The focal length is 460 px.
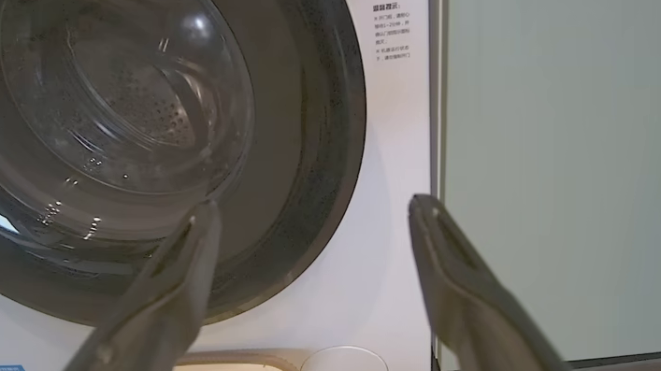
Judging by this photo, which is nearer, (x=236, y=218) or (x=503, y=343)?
(x=503, y=343)

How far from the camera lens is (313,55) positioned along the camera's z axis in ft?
1.105

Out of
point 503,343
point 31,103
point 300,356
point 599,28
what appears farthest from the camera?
point 300,356

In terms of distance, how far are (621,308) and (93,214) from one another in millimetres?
596

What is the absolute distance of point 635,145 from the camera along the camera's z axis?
425 millimetres

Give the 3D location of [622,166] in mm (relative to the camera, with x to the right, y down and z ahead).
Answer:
(275, -17, 436)

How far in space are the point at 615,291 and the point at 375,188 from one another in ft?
1.014

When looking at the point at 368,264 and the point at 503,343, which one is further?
the point at 368,264

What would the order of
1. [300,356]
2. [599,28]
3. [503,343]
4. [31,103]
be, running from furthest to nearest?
1. [300,356]
2. [31,103]
3. [599,28]
4. [503,343]

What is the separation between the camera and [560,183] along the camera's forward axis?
44.3 cm

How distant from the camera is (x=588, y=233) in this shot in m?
0.476

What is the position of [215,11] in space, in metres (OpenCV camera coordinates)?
(-0.093, -0.138, 0.352)

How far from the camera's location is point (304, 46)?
33.5cm

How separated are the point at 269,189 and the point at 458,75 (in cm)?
19.0

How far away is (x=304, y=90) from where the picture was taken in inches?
13.94

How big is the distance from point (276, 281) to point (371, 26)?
9.72 inches

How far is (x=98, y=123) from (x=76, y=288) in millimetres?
173

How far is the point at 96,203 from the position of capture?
1.552 ft

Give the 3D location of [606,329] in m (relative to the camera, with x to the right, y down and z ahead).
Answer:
(0.324, 0.170, 0.554)

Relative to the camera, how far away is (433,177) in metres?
0.437

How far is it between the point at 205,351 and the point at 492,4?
489 mm

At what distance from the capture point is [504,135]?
41.4cm

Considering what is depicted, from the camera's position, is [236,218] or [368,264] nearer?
[236,218]
